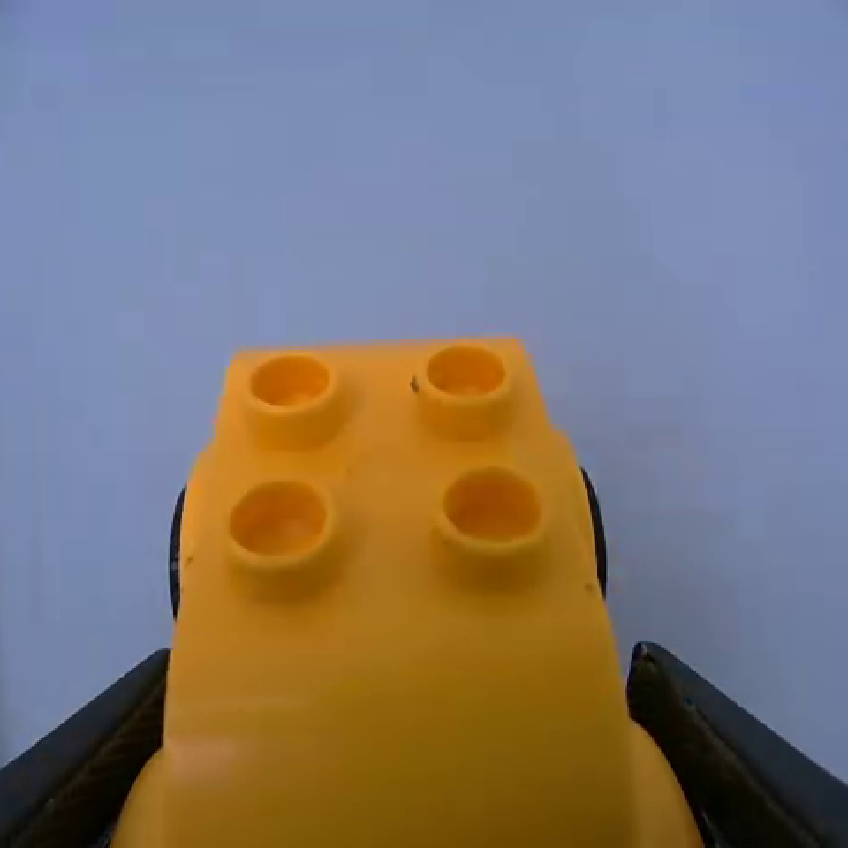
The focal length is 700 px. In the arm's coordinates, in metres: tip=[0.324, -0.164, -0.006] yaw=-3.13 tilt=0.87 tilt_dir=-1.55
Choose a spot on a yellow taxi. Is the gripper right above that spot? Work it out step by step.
Yellow taxi: pixel (391, 566)
Spot straight below the gripper: (406, 686)
Offset right in the image ≈ -0.001 m
Offset up in the image ≈ 0.008 m
Image right, in the arm's axes = (cos(yaw), sin(yaw)) = (cos(-3.13), sin(-3.13)) = (-1.000, -0.012)
Image up, in the arm's axes = (-sin(yaw), cos(yaw)) = (0.012, -1.000)
Move = offset right × image right + offset up × image up = -0.001 × (-1.000, -0.012) + 0.008 × (0.012, -1.000) = (0.001, -0.008) m
Goal = tip + move = (0.324, -0.164) + (0.001, -0.008) = (0.325, -0.172) m
Length of the move = √(0.001² + (-0.008)²) = 0.008 m
Lined up (within 0.02 m)? 0.008 < 0.02, so yes
